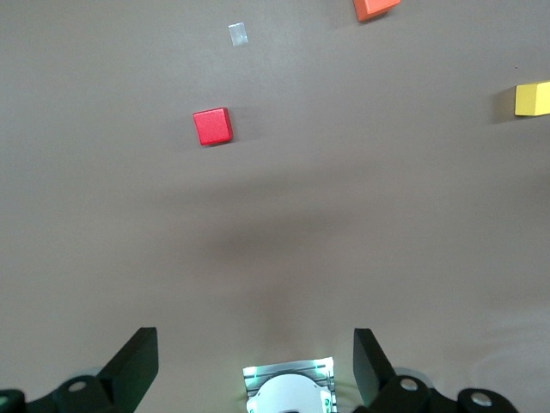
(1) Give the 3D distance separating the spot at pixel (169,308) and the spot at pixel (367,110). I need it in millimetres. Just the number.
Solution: 525
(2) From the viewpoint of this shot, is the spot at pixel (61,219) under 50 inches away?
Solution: Yes.
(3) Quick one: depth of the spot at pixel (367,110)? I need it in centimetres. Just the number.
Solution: 56.3
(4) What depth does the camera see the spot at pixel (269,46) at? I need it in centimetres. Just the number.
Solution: 52.3
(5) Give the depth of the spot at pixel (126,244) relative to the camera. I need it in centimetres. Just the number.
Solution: 61.2
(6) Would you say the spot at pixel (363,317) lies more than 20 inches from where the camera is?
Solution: Yes.
